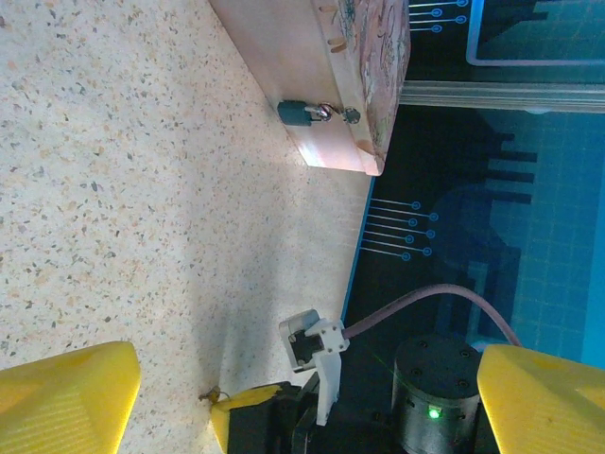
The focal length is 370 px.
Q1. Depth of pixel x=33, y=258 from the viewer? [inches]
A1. 6.3

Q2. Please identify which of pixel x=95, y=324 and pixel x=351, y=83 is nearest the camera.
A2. pixel x=95, y=324

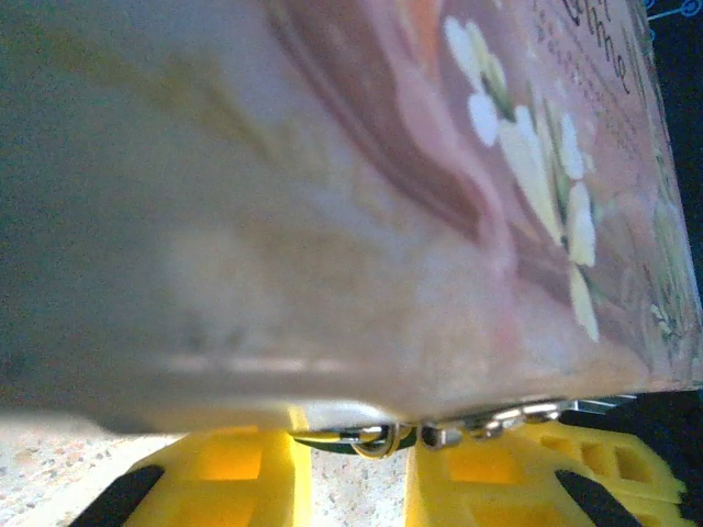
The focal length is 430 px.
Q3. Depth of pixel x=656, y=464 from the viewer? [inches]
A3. 5.4

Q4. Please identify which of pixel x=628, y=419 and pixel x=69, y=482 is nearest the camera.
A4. pixel x=69, y=482

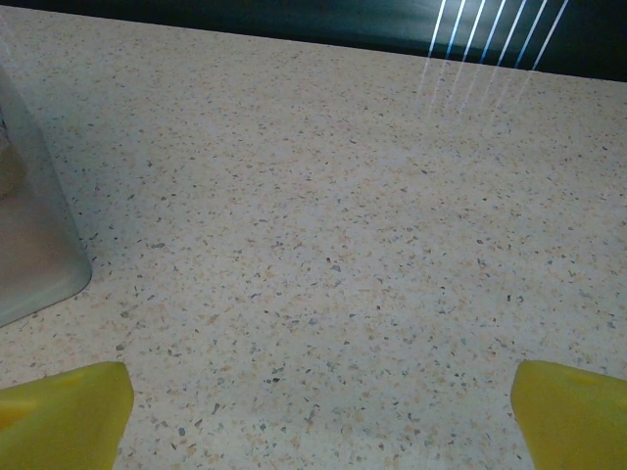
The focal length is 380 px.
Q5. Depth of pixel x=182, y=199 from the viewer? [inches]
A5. 9.5

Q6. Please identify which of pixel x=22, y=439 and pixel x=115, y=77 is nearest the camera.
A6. pixel x=22, y=439

